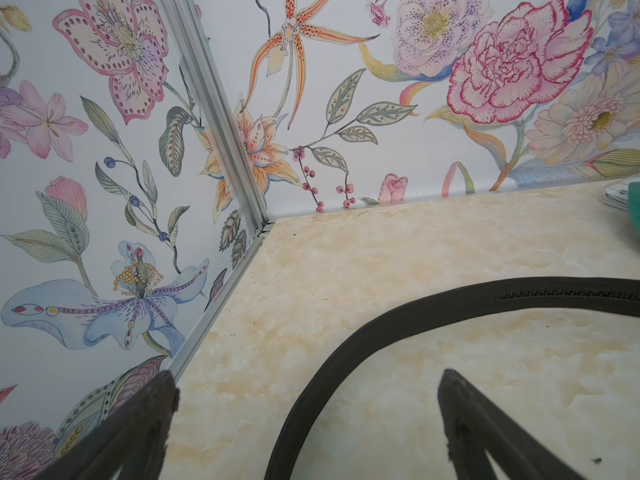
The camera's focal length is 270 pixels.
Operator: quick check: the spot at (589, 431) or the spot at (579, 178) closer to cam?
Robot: the spot at (589, 431)
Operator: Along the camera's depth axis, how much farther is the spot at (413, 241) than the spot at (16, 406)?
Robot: ~15 centimetres
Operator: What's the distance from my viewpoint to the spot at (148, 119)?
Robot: ~35 centimetres
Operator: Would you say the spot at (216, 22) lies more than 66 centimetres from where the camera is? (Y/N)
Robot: N
